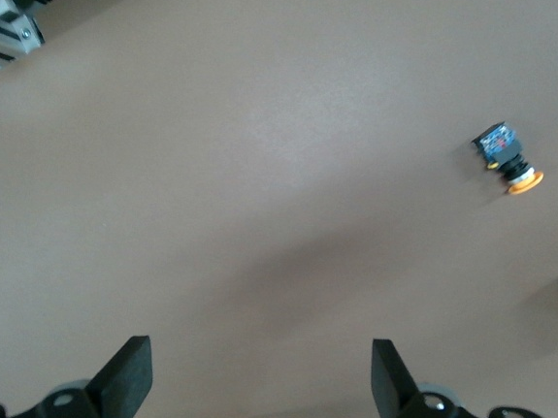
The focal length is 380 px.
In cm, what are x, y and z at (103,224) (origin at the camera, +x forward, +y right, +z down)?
(50.3, -23.3, 2.1)

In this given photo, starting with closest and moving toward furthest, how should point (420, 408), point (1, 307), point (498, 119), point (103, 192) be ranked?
1. point (420, 408)
2. point (498, 119)
3. point (103, 192)
4. point (1, 307)

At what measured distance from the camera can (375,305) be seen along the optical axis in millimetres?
483

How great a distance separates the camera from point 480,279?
46.6cm

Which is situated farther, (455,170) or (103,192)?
(103,192)

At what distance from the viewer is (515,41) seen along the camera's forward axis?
1.396 ft

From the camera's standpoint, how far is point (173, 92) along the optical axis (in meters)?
0.471

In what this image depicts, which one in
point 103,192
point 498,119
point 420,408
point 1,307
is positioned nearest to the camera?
point 420,408

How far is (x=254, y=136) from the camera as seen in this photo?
18.45 inches

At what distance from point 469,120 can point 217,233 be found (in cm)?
34.0

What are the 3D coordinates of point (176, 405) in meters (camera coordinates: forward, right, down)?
(0.529, -0.145, 0.278)

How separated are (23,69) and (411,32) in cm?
48.4

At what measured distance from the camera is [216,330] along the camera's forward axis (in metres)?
0.508

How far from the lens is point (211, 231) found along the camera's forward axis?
0.490 m

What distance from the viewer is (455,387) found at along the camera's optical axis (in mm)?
488

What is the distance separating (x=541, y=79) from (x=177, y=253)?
0.495 meters

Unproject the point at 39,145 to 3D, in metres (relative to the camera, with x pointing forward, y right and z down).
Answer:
(0.496, -0.313, -0.082)

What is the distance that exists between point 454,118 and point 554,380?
1.201 ft

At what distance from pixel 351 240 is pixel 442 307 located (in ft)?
0.483

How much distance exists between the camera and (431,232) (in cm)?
46.4

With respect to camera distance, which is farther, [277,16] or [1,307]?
[1,307]

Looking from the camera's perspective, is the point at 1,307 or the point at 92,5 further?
the point at 1,307

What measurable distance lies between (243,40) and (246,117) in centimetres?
9.2
